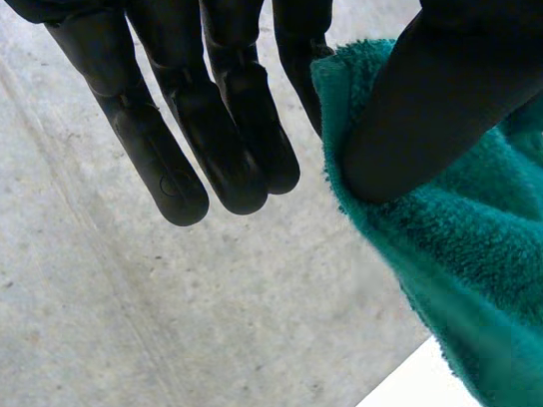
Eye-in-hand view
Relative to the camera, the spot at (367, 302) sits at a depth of 0.810 m.
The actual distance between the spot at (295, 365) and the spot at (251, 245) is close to 0.239 m.
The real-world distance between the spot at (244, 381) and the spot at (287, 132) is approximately 0.519 m.
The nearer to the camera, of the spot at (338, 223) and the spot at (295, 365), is the spot at (295, 365).
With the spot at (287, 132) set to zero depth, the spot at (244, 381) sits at -0.207 m.
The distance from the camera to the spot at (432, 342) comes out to 0.802 m.
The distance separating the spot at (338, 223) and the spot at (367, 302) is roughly 0.178 m.
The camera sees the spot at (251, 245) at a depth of 0.758 m.
